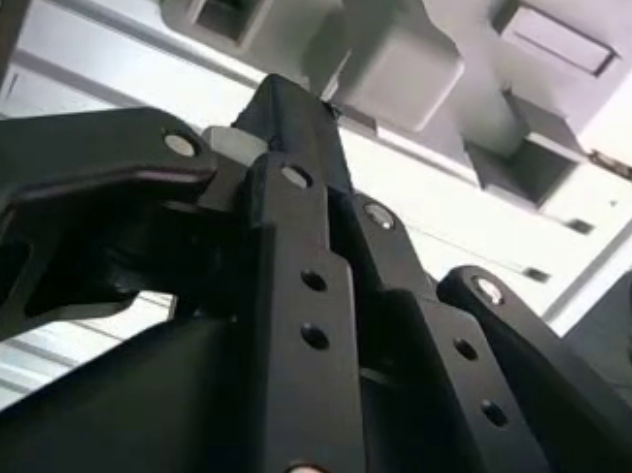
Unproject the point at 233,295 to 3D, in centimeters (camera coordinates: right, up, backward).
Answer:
(-1.1, -0.8, -10.0)

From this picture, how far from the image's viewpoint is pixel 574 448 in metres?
0.11

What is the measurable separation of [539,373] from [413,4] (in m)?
0.16

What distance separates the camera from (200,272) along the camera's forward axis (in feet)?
0.37

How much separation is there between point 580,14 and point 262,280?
317 mm

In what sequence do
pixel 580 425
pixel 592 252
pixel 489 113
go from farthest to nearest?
pixel 592 252
pixel 489 113
pixel 580 425

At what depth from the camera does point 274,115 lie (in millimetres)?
148

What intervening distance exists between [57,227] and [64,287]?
1.2 centimetres

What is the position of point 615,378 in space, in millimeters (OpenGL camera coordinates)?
(631, -298, -1733)

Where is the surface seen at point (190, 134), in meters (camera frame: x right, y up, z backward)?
(-0.019, 0.016, -0.116)

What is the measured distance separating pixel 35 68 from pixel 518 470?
13.59 inches

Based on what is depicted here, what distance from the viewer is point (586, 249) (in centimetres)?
45.7

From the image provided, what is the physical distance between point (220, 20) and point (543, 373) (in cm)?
25.2

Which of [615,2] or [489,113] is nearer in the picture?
[615,2]

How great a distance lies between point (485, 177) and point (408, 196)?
59 millimetres

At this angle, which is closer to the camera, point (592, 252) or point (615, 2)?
point (615, 2)

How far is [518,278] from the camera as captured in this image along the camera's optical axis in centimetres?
46.7

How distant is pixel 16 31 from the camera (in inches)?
13.21

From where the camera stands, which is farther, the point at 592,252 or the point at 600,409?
the point at 592,252

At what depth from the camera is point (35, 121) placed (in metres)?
0.10

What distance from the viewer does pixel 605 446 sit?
0.10 metres

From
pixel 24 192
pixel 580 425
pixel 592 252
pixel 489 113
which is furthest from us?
pixel 592 252

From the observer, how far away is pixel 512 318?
0.12 meters
